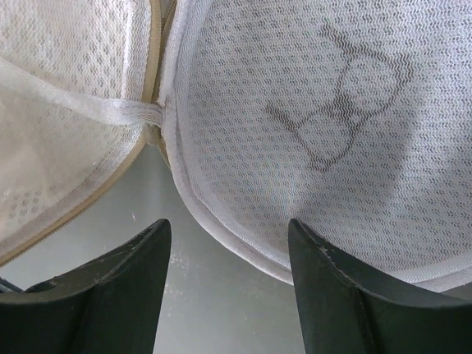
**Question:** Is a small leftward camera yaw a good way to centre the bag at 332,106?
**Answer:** no

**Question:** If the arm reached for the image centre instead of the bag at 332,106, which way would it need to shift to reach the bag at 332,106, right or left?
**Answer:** right

